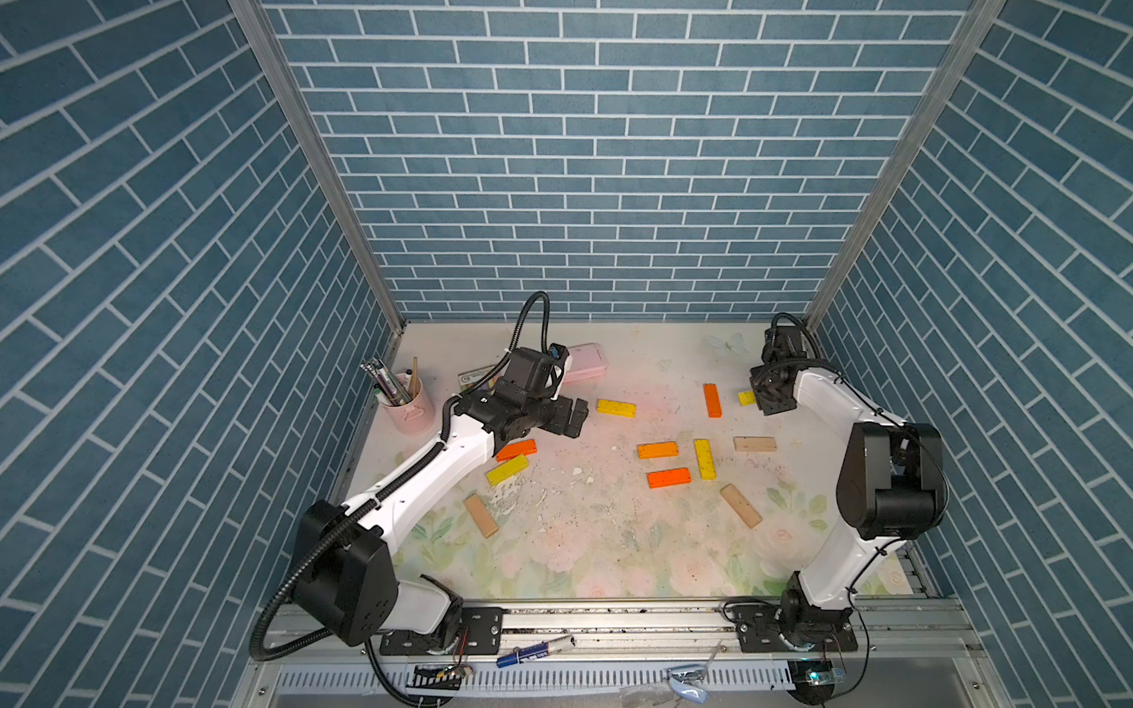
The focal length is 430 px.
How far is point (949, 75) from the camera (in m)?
0.78
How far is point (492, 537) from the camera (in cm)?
85.4
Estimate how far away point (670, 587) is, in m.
0.80
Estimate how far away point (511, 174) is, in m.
0.94
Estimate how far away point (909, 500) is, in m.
0.50
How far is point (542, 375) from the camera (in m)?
0.65
